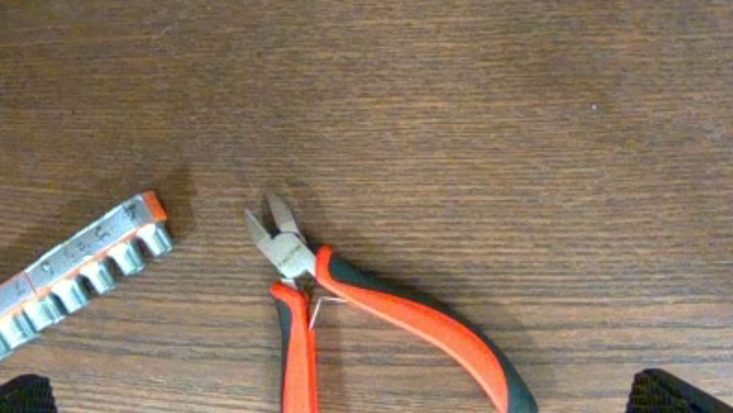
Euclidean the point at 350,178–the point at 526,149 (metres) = 0.059
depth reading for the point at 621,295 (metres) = 0.189
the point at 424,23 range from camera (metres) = 0.209
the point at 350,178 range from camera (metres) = 0.208
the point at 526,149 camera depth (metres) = 0.199
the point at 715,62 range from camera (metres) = 0.191
